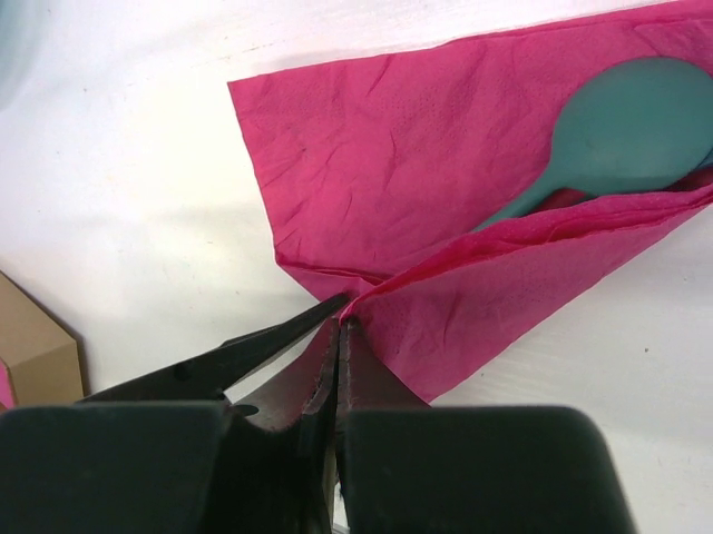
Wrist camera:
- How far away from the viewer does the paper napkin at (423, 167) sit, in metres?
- I'd say 0.182 metres.
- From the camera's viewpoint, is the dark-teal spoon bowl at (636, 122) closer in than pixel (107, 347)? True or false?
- True.
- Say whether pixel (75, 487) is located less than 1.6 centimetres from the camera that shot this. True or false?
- False.
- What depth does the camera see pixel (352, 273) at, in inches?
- It's about 8.5 inches away.
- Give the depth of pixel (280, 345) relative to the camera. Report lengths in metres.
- That's 0.193 metres.
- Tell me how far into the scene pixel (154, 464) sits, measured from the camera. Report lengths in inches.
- 1.2 inches, roughly.
